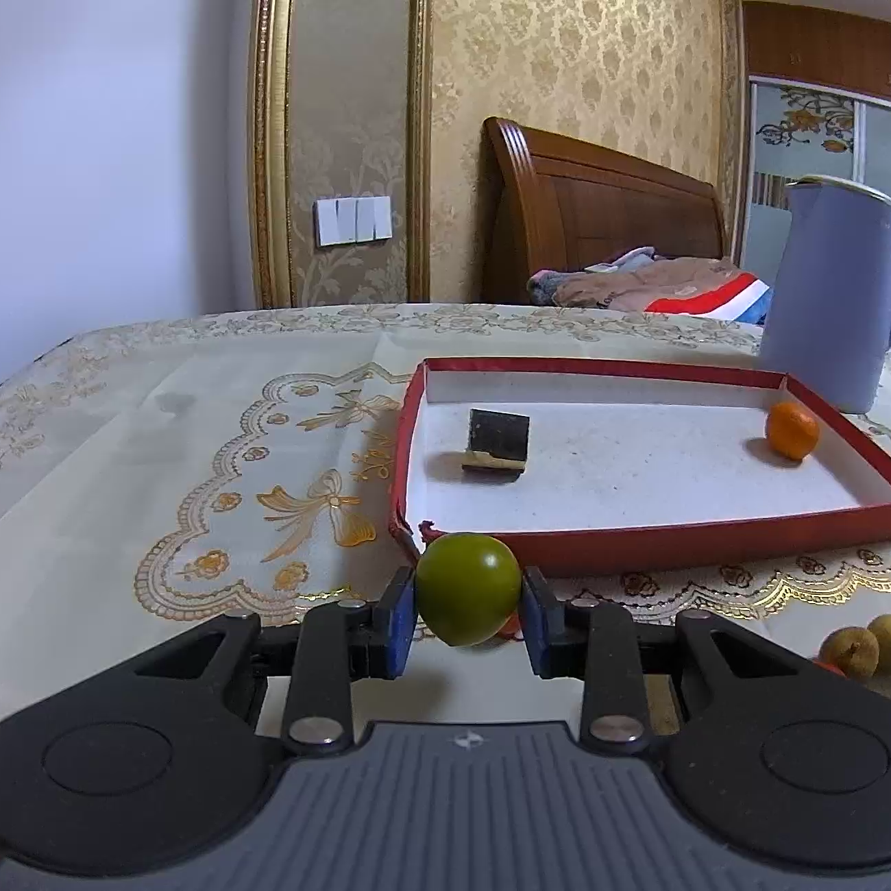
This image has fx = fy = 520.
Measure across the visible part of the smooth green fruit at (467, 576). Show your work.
Real size: about 3.3 cm
Edge pixels: (461, 647), (472, 533)
Size in pixels = sqrt((472 - 461)^2 + (647 - 533)^2) = 115 px
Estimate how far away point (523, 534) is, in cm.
20.2
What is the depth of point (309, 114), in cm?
75.4
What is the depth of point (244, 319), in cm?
60.4
